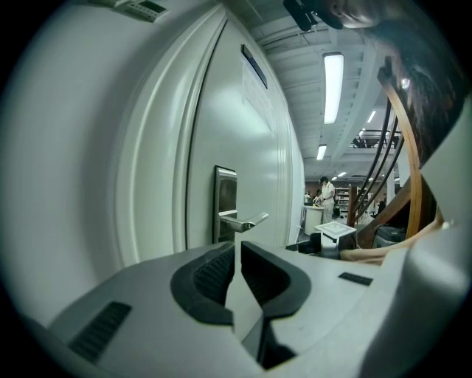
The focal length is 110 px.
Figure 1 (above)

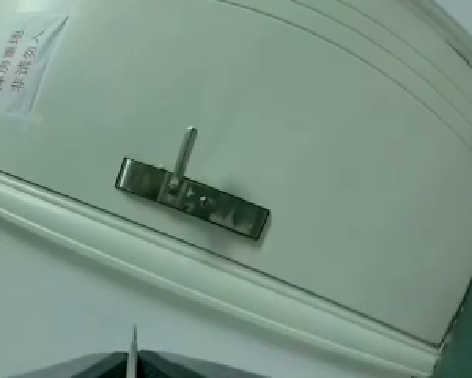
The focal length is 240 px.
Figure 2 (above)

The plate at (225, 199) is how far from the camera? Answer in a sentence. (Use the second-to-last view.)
The plate at (225, 199) appears at a camera distance of 0.247 m.
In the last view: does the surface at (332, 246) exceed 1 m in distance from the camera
No
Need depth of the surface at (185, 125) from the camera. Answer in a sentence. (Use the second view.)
From where the picture was taken, the surface at (185, 125) is about 0.502 m away.
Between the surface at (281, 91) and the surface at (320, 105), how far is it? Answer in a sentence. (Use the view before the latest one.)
The segment joining the surface at (320, 105) and the surface at (281, 91) has a length of 1.165 m.
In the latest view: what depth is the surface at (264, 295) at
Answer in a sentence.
The z-distance from the camera to the surface at (264, 295) is 0.513 m.
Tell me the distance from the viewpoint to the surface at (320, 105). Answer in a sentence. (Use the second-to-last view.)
The camera's distance to the surface at (320, 105) comes out to 1.348 m.
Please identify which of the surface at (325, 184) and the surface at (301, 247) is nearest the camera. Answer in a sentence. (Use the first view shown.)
Looking at the surface at (325, 184) and the surface at (301, 247), what sits nearer the lens is the surface at (301, 247).
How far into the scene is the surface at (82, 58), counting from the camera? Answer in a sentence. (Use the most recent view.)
From the look of it, the surface at (82, 58) is 0.464 m from the camera.
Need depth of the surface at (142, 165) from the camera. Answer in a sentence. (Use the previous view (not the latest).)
Seen from the camera, the surface at (142, 165) lies at a depth of 0.109 m.
